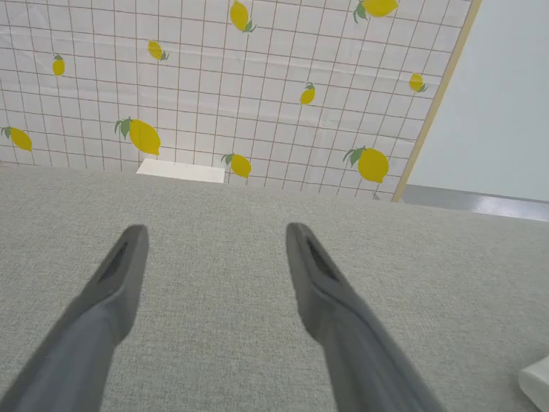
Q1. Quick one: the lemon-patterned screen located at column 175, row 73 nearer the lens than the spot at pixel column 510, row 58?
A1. Yes

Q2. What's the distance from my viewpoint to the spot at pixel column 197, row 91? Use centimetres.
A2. 79.5

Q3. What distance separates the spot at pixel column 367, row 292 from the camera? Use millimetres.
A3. 281

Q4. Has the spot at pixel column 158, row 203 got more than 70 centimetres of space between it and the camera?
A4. No

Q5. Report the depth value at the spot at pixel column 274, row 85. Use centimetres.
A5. 80.8

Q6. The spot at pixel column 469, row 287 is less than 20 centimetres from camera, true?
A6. No

